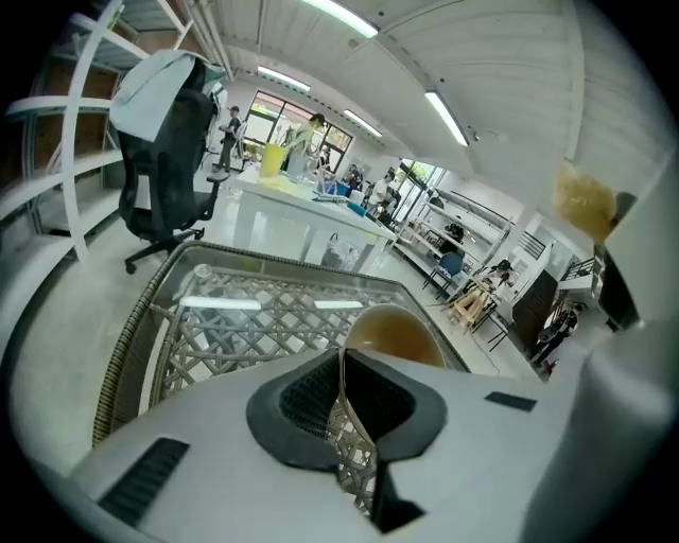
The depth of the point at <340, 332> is 27 cm.
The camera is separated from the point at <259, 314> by 23 cm.
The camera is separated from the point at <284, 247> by 167 cm.
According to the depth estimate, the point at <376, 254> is 67 cm from the camera.
